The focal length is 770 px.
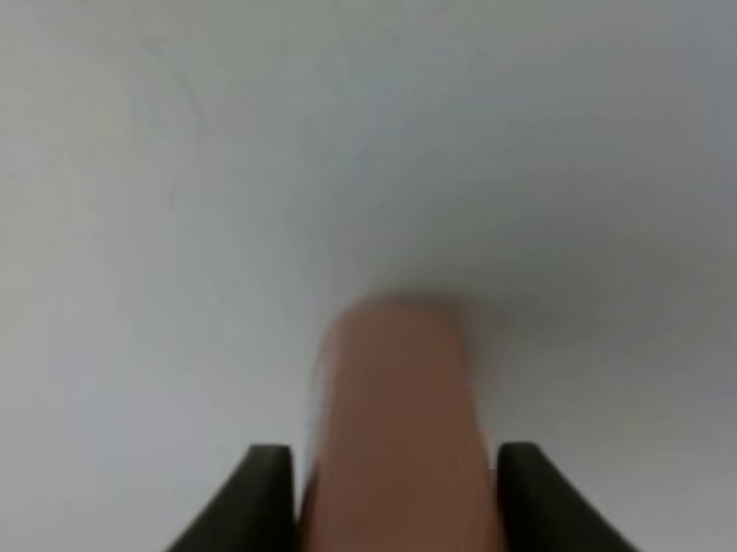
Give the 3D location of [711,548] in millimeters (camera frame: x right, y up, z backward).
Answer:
(71, -56, -160)

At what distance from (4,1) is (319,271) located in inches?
3.13

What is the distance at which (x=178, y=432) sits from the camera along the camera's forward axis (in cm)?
17.5

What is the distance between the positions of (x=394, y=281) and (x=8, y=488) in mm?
109

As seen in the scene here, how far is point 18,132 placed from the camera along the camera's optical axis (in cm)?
16.0

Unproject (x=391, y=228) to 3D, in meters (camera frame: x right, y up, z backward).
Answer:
(0.005, 0.009, -0.152)

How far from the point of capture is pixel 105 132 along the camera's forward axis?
0.16m

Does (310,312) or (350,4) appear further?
(310,312)

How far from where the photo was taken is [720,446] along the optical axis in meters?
0.15

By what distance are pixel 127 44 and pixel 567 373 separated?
10.7cm

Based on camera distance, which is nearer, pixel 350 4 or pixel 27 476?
pixel 350 4

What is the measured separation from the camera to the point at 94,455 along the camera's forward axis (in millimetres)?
181

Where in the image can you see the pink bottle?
(399, 440)

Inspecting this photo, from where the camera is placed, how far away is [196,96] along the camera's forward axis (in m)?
0.15

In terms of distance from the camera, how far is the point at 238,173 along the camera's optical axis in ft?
0.51

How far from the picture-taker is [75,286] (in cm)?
16.9

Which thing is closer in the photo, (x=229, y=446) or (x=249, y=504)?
(x=249, y=504)

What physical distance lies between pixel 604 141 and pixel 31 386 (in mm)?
134
